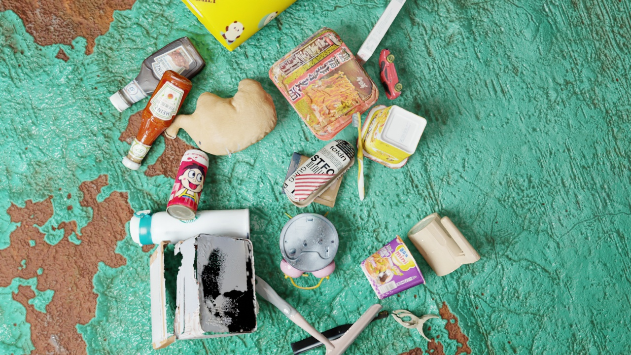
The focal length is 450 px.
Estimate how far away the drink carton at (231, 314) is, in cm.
89.7
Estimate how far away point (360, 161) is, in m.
0.911
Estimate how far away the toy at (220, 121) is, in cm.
89.6
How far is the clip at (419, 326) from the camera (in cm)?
94.7
